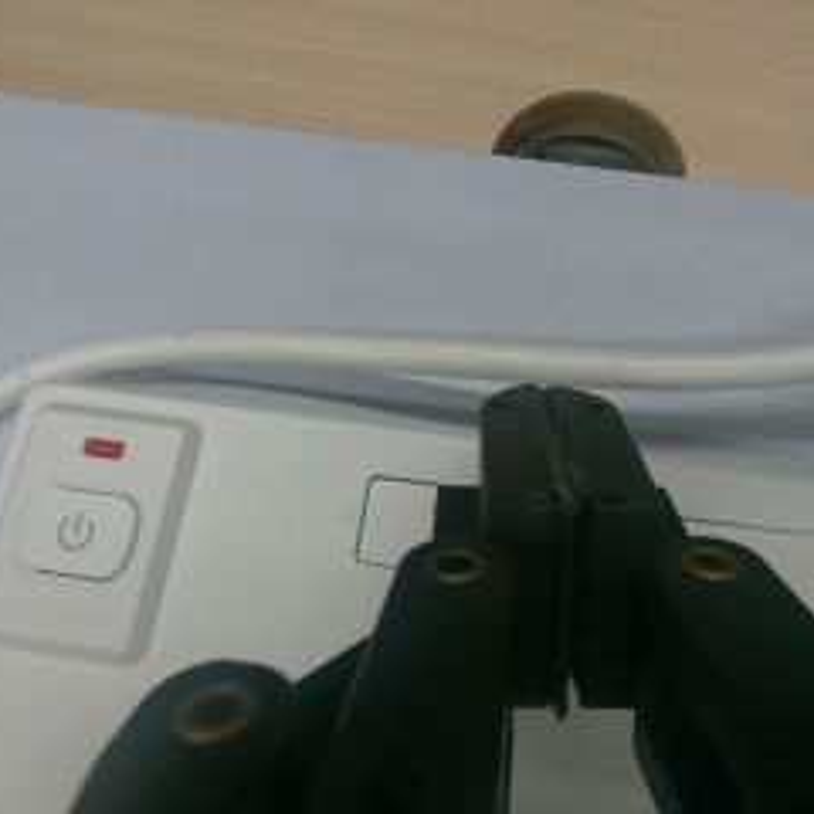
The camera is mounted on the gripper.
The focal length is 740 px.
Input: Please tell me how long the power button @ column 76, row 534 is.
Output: 1.8cm
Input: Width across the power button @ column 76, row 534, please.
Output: 1.2cm
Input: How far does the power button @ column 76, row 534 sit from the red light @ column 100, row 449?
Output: 1.4cm
